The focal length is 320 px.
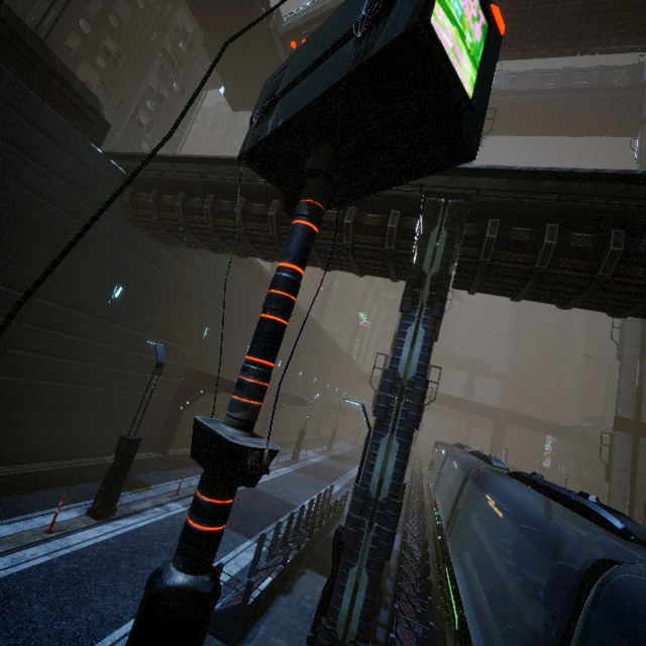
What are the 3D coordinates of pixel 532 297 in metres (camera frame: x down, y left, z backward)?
(-0.80, -6.48, -10.00)

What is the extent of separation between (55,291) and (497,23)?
14.8 meters

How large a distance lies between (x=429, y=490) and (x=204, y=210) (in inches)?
958

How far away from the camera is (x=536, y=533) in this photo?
20.5 feet

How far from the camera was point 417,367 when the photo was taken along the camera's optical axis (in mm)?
8445

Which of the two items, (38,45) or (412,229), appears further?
(38,45)

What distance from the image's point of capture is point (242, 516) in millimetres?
13258

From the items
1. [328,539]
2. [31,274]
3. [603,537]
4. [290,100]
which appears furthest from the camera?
[328,539]

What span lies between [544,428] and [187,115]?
6490 centimetres

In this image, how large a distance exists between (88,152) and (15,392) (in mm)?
8976

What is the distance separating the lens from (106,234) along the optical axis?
13.2 m

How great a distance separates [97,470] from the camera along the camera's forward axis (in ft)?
44.0

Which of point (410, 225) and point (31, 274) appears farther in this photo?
point (31, 274)

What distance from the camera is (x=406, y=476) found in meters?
34.4

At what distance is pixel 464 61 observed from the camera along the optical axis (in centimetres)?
261

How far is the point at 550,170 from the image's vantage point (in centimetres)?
762

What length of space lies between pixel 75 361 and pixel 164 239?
6.23 m

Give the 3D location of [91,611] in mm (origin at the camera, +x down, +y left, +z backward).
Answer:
(5991, 4816, -6715)

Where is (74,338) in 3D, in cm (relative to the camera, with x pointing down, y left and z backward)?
(62, 985, -1279)

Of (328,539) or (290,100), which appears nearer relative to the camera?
(290,100)

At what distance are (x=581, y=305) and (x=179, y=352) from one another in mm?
18133

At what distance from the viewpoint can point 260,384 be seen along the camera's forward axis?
277 centimetres

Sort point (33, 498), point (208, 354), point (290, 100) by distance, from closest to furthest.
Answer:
point (290, 100), point (33, 498), point (208, 354)
